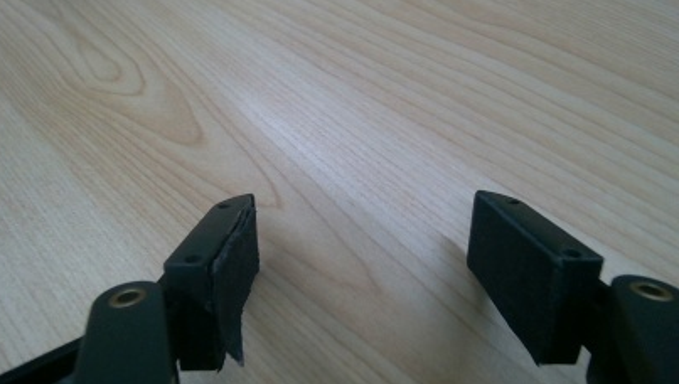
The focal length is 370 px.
What's the distance between point (565, 361) and point (344, 261)?
(1) 13.1 cm (2) 6.0 cm
Answer: (2) 6.0 cm
Can you tell how far point (278, 280) is from the camera?
(1) 10.8 cm (2) 6.7 cm
Answer: (1) 10.8 cm
point (390, 27) or point (66, 201) nearer to camera
(1) point (66, 201) (2) point (390, 27)
Answer: (1) point (66, 201)
Quick one: depth of point (344, 261)?
(1) 7.1 cm (2) 2.9 cm (3) 4.6 cm (4) 11.1 cm
Answer: (4) 11.1 cm
Depth of point (565, 361) from the viewer?
(1) 4.2 cm (2) 6.8 cm (3) 10.9 cm
Answer: (2) 6.8 cm
For this image, determine the depth of point (356, 144).
(1) 7.3 cm (2) 13.1 cm
Answer: (2) 13.1 cm
Between point (390, 27) and point (356, 144), how far is it?
(1) 6.5 cm (2) 3.4 cm (3) 12.5 cm
Answer: (1) 6.5 cm
Find the distance between point (66, 201) and point (278, 280).
(1) 7.7 cm (2) 14.4 cm (3) 26.8 cm
Answer: (1) 7.7 cm
